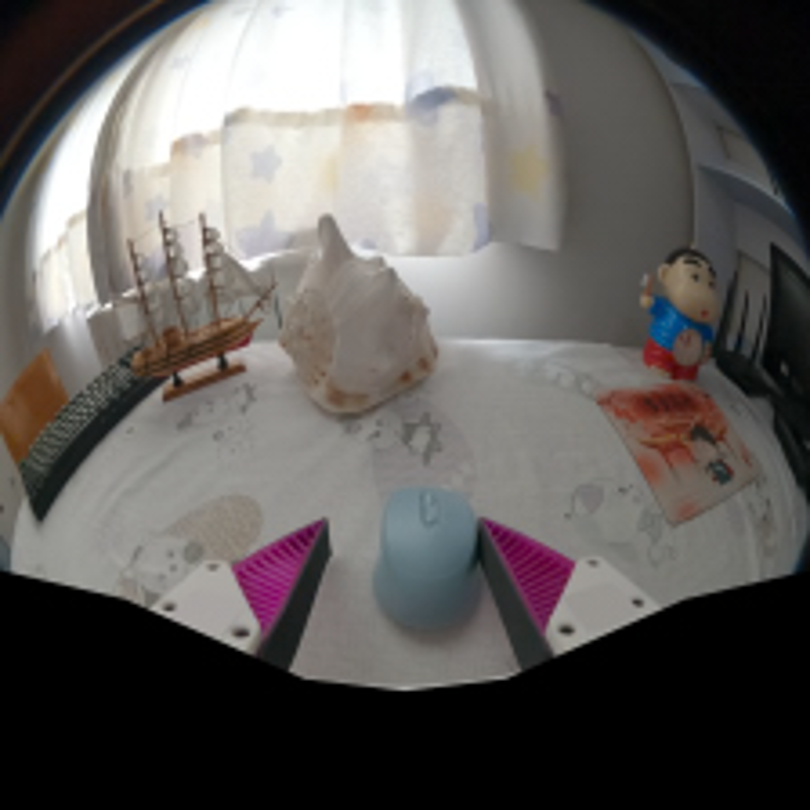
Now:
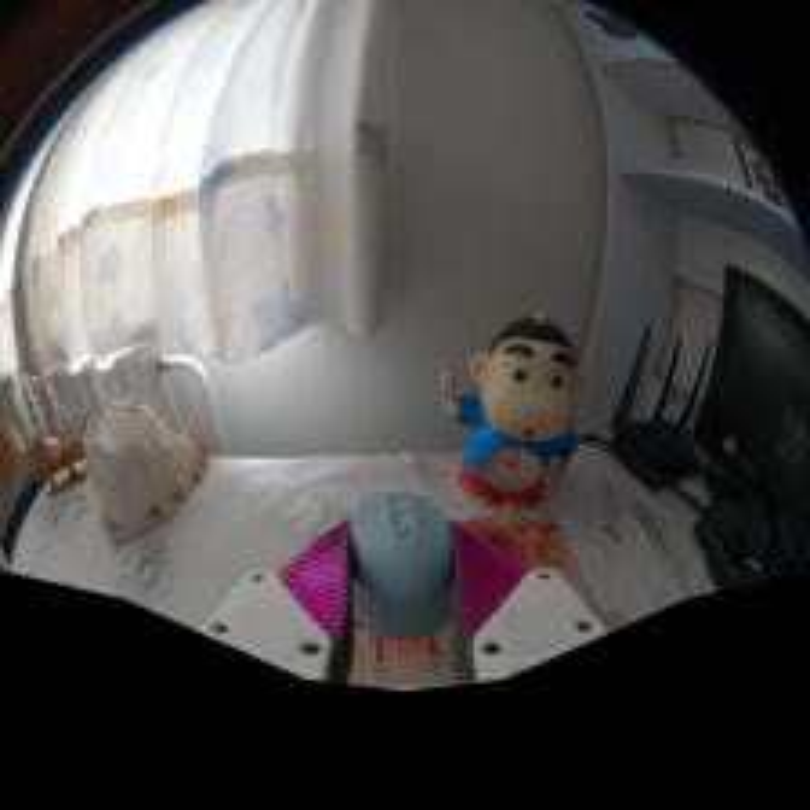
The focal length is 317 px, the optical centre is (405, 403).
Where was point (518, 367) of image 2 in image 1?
[694, 271]
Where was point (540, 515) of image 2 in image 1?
[699, 387]
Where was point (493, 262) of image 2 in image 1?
[628, 212]
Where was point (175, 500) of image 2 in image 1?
[422, 368]
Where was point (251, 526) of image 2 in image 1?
[521, 383]
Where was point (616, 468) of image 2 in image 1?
[723, 375]
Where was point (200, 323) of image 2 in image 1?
[401, 221]
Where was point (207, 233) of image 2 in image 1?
[428, 139]
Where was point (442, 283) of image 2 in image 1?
[596, 222]
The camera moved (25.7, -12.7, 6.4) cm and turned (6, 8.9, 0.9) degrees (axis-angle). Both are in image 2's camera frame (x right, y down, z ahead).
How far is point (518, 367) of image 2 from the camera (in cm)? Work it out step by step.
In image 1: (694, 271)
Lens distortion: too large to triangulate
Depth ≈ 27.4 cm
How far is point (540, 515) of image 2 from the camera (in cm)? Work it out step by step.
In image 1: (699, 387)
Lens distortion: too large to triangulate
Depth ≈ 34.3 cm
